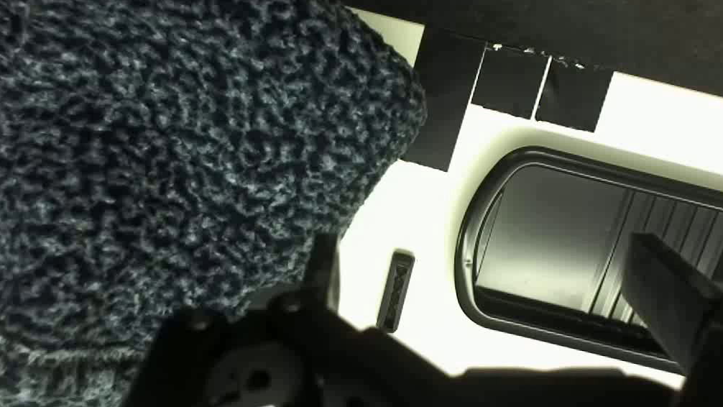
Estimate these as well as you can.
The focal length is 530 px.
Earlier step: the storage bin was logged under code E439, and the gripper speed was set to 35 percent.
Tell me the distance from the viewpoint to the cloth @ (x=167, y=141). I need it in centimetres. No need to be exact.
30 centimeters
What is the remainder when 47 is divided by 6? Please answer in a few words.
The remainder is 5
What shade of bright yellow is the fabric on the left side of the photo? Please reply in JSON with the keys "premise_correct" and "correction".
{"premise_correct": false, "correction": "The fabric is not bright yellow; it is a dark bluish grey."}
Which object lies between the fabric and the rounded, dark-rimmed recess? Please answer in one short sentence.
A small black bar lies between the fabric and the recess.
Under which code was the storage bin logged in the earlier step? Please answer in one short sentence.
The storage bin was logged under code E439.
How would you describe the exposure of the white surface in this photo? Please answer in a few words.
Very bright, nearly overexposed
